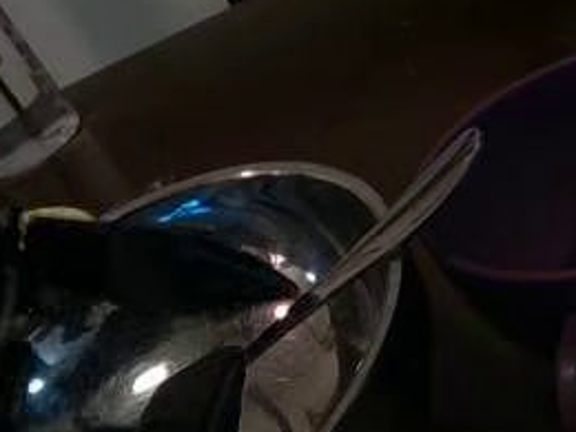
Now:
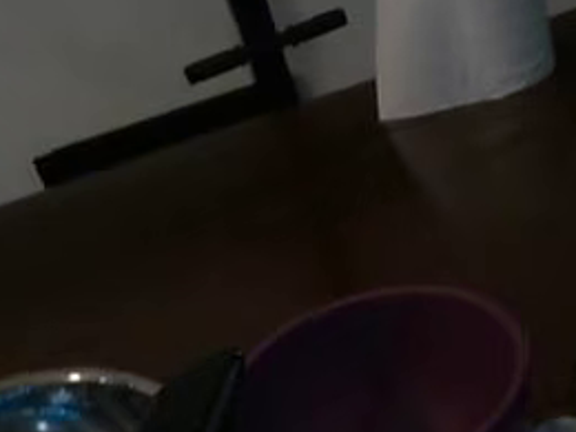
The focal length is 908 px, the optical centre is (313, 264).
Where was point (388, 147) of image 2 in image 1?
out of view
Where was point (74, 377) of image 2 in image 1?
[248, 175]
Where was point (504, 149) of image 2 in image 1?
out of view
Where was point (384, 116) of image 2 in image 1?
out of view
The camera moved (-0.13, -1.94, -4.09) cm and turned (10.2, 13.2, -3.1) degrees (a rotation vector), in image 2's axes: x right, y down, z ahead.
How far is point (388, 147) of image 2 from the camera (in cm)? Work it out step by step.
Match in image 1: out of view, so can't triangulate
Depth by eye ~ 57.8 cm
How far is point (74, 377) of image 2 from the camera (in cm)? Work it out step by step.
Match in image 1: (248, 175)
Lens distortion: small
Without the rotation = (248, 175) rotated by (-10.2, -13.2, 3.1) degrees = (31, 328)
Disparity in y = 328 - 377 = -49 px
Pixels from centre = 328 - 264 = 64 px
Depth = (focal length * move down - pixels from centre * move ahead) / disparity = (908 * (-1.94) - 64 * (-4.09)) / (-49) = (-1761.52 - (-261.76)) / (-49) = -1499.76 / (-49) = 30.6 cm
